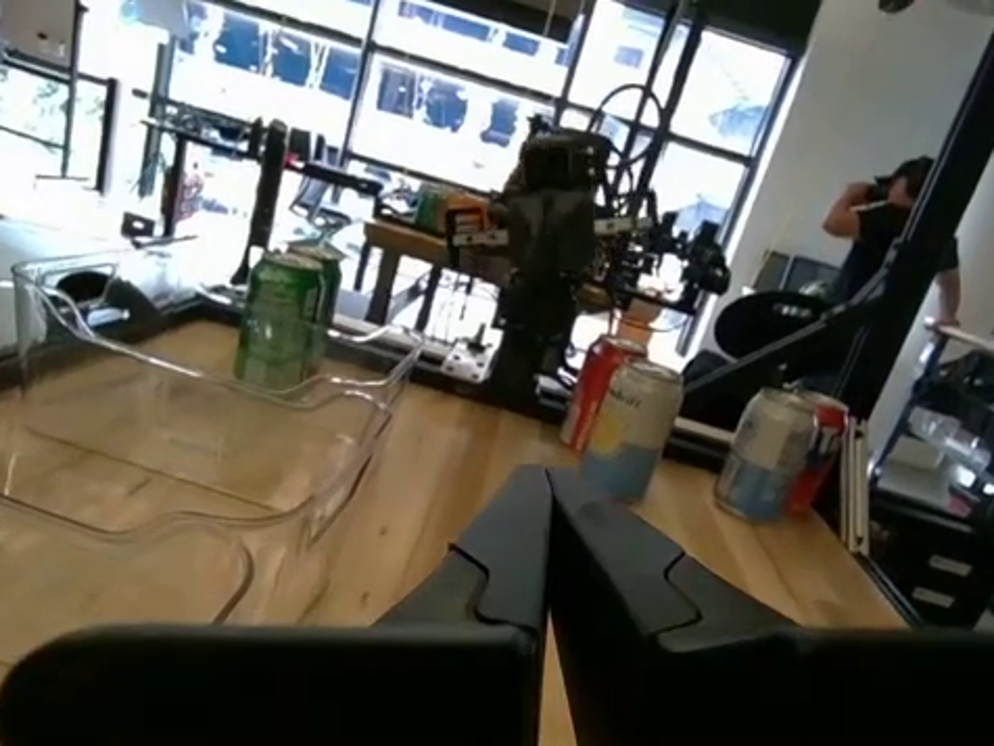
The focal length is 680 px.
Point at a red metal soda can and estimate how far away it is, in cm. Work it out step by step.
Location: (825, 408)
Opposite edges: (813, 502), (823, 396)
Apparent size = sqrt((823 - 813)^2 + (502 - 396)^2) = 106 px
Physical size: about 9.8 cm
Distance from the camera = focal length * physical size / apparent size = 680 * 9.8 / 106 = 62.9 cm
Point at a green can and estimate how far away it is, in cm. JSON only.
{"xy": [278, 354], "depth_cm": 60.8}
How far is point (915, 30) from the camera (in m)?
2.82
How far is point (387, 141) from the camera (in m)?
3.35
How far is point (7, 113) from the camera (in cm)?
353.2
